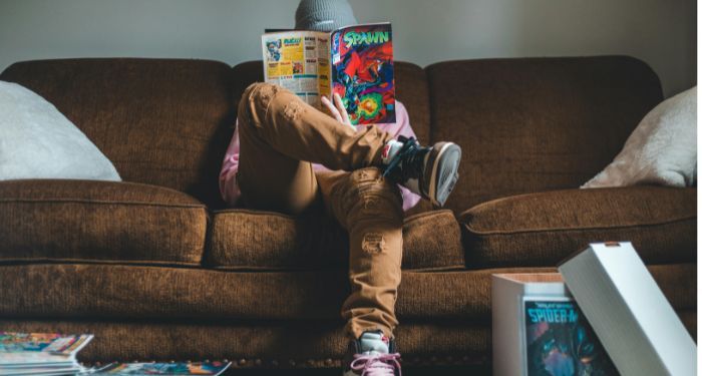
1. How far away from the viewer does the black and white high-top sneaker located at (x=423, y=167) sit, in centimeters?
215.3 cm
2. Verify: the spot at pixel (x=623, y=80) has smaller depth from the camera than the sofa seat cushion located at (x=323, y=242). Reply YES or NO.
NO
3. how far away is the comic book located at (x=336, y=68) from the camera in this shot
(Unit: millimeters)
2659 mm
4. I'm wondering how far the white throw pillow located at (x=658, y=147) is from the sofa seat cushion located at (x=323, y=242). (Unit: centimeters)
91.9 cm
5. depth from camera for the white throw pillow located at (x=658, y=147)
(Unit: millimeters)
2537 mm
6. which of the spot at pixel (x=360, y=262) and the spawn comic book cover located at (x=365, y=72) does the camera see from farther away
The spawn comic book cover located at (x=365, y=72)
